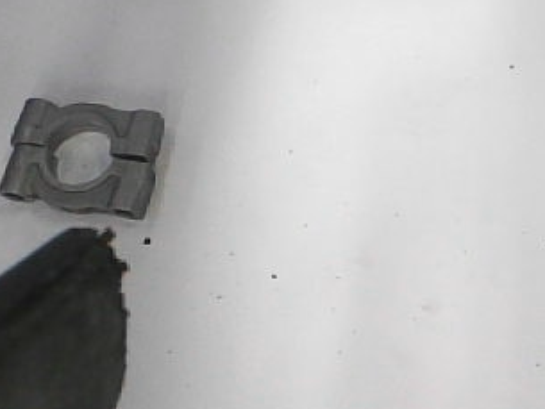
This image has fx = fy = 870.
**Question:** What's the depth of point column 311, row 124 in this frame?
(1) 123 centimeters
(2) 235 centimeters
(3) 65 centimeters
(4) 34 centimeters
**Answer:** (4)

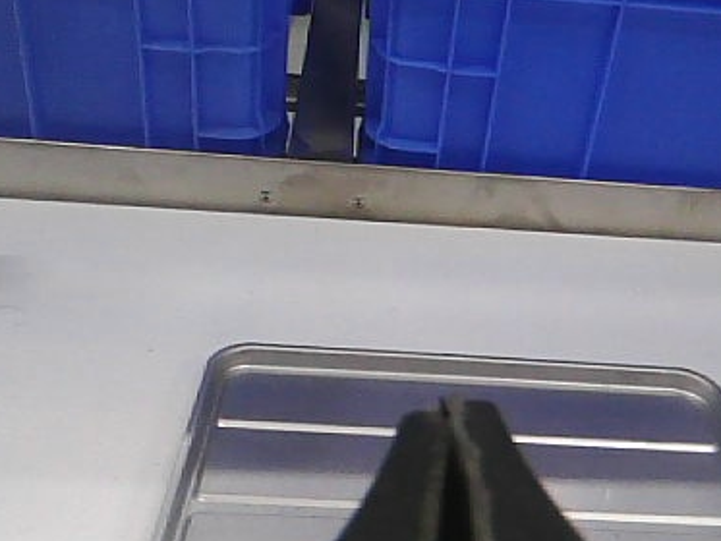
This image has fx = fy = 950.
**Question:** What's the depth of point column 563, row 82 in this frame?
(1) 55 centimeters
(2) 115 centimeters
(3) 26 centimeters
**Answer:** (1)

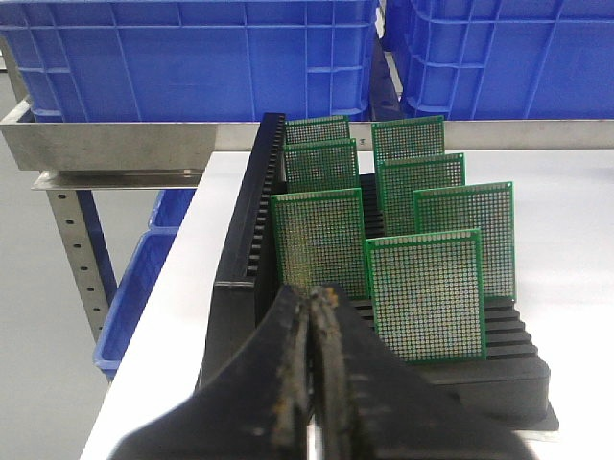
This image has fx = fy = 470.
**Question:** What's the depth of the black slotted rack at column 245, row 231 in this frame?
(1) 52 centimeters
(2) 27 centimeters
**Answer:** (2)

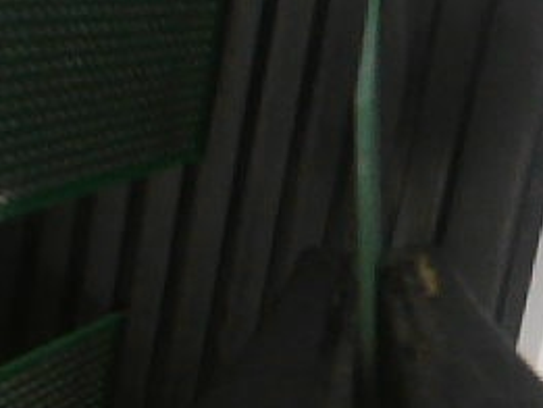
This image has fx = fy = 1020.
**Question:** What's the depth of the green circuit board at column 369, row 134 in this frame?
(1) 8 centimeters
(2) 24 centimeters
(3) 14 centimeters
**Answer:** (3)

